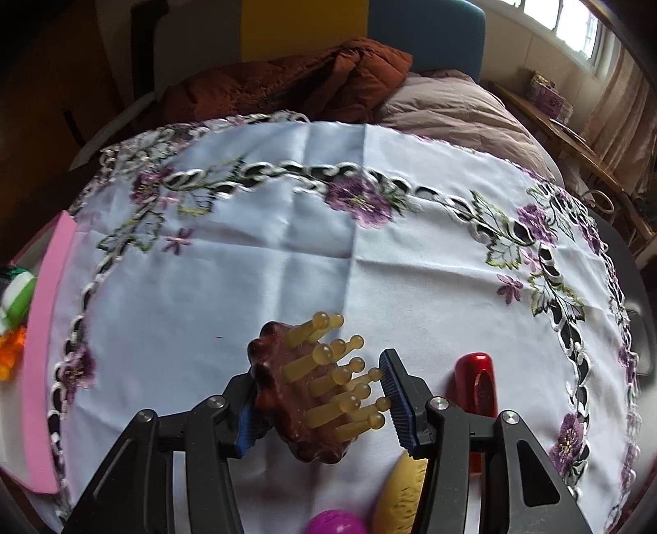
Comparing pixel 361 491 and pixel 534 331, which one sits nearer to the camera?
pixel 361 491

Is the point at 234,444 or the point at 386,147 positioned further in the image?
the point at 386,147

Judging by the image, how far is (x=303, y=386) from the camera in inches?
3.42

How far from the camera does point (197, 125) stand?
258 millimetres

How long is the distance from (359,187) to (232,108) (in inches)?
15.56

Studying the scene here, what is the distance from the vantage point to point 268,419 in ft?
0.258

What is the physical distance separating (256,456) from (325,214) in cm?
17.1

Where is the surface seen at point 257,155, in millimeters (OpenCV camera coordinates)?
(-71, -134, 225)

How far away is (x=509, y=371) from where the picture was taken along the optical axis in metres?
0.135

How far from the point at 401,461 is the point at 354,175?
21.7cm

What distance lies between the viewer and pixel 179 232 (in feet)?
0.575

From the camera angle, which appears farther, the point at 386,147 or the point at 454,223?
the point at 386,147

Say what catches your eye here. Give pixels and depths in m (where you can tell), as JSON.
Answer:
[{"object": "brown massage brush", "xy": [288, 415], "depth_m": 0.078}, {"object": "white tablecloth", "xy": [288, 255], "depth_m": 0.170}, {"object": "purple ball", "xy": [335, 522]}, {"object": "red case", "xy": [476, 390], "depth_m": 0.112}]

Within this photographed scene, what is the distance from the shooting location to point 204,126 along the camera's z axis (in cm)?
26.0

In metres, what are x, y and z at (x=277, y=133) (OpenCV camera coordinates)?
(-0.057, -0.177, 0.249)

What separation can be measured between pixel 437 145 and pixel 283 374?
0.311 m

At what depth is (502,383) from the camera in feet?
0.431

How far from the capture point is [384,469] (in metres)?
0.108
